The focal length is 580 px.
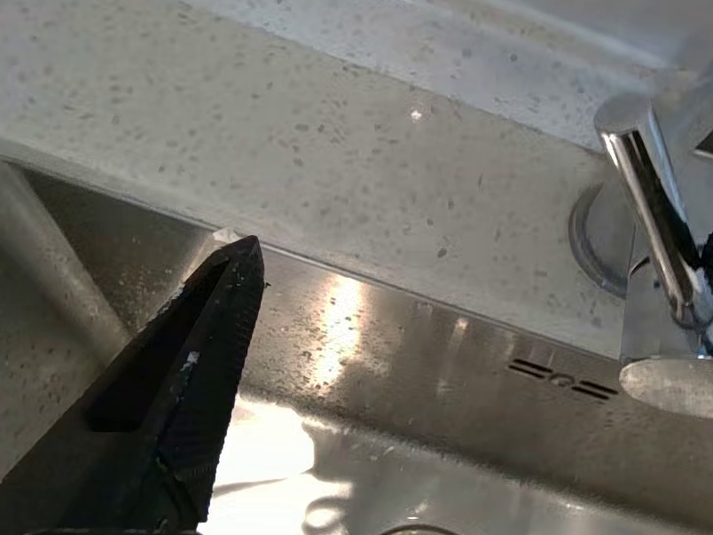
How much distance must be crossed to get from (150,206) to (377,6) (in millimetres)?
104

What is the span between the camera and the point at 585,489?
370 mm

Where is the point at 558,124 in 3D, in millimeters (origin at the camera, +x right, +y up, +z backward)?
(81, 58, -226)

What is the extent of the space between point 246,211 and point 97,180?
4.4 cm

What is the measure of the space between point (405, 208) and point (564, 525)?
29.6 centimetres

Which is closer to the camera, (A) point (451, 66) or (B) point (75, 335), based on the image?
(A) point (451, 66)

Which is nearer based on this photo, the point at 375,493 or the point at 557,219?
the point at 557,219

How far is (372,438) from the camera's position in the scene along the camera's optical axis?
0.39m

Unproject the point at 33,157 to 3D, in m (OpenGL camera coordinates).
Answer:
(-0.096, 0.033, -0.188)

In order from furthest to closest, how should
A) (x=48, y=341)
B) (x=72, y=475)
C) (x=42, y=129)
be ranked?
(x=48, y=341)
(x=42, y=129)
(x=72, y=475)

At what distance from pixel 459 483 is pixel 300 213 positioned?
0.27 m

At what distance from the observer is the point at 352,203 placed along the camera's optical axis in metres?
0.20

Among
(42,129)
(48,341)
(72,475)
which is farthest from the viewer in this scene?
(48,341)

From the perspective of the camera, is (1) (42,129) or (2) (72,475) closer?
(2) (72,475)

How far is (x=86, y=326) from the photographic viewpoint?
0.32 metres

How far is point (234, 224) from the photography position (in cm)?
19.0

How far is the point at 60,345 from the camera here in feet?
1.07

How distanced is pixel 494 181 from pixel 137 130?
12.1 cm

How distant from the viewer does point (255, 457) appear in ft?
1.25

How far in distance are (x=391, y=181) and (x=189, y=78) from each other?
7.6 centimetres

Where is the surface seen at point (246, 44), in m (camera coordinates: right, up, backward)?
(-0.038, 0.079, -0.213)

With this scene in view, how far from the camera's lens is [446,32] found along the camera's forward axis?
0.21 m

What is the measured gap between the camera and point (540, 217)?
21.6cm
